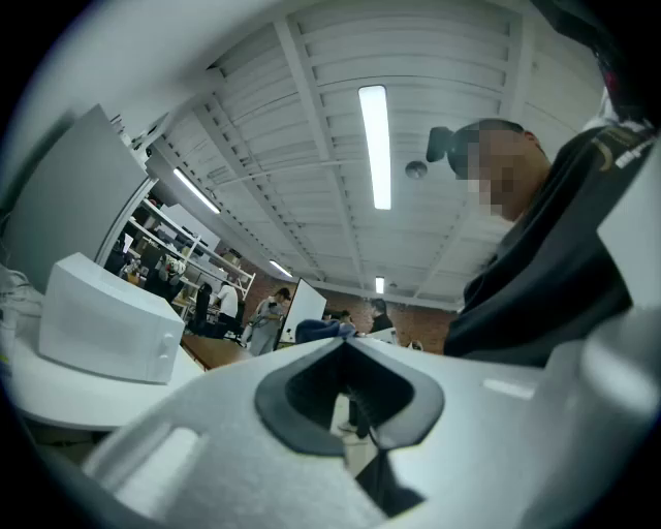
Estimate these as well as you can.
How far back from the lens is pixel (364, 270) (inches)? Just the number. 156
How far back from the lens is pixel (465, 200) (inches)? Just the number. 58
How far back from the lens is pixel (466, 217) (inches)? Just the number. 60
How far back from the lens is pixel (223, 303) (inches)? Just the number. 97
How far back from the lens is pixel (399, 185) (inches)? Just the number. 64
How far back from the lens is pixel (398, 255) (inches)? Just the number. 115
